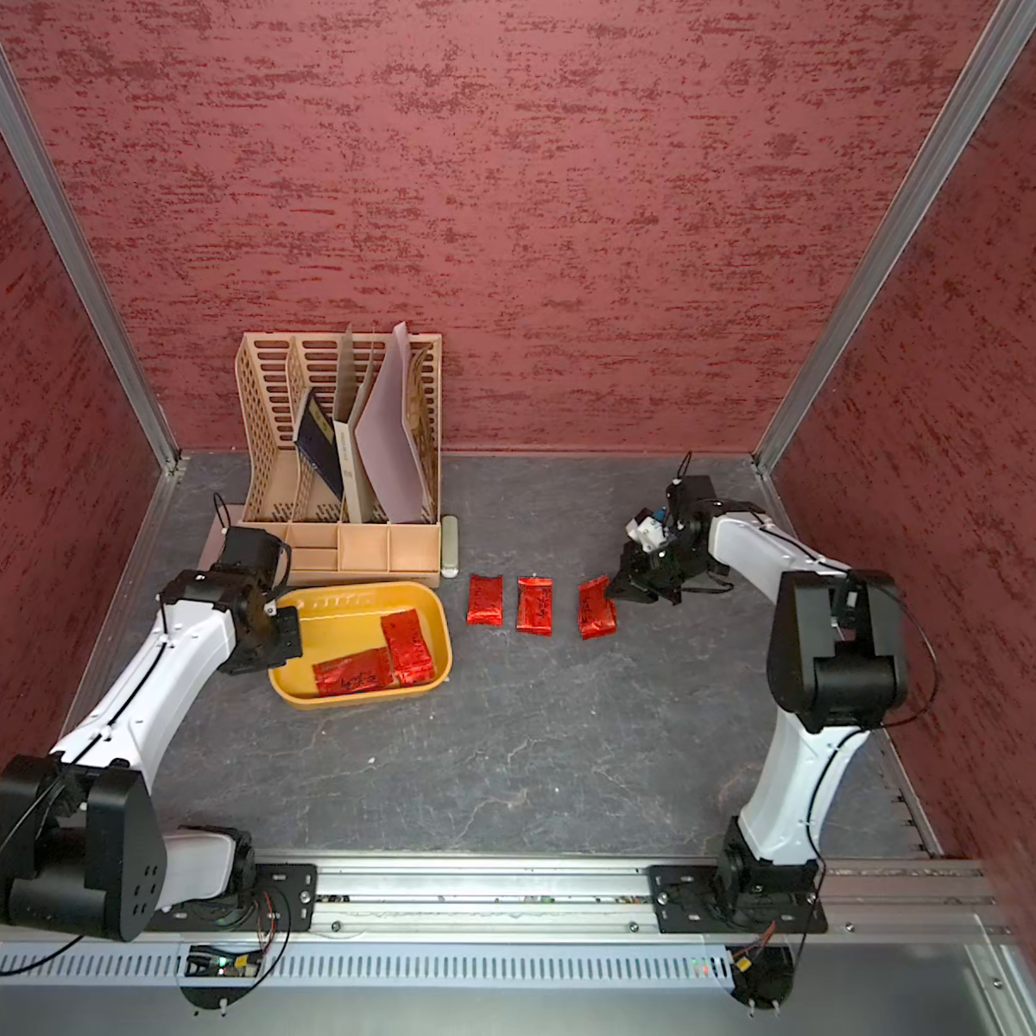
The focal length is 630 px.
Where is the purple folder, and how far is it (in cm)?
(387, 435), 96.5 cm
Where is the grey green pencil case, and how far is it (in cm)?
(449, 563), 103.6 cm
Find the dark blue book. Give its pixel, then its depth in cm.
(316, 436), 101.5 cm
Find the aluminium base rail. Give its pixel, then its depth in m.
(491, 946), 0.736 m
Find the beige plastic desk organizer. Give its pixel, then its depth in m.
(344, 430), 0.855 m
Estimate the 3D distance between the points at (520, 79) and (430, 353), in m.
0.399
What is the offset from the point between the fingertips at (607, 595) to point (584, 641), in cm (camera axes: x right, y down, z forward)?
-3.8, 7.2, -0.8
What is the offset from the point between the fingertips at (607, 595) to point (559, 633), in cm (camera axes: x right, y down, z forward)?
-7.5, 6.0, 0.4
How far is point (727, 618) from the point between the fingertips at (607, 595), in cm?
20.9
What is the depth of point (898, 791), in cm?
86.8
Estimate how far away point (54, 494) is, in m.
0.911
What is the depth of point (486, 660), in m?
0.959
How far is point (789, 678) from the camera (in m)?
0.558
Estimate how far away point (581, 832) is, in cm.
80.9
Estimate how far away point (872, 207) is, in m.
0.898
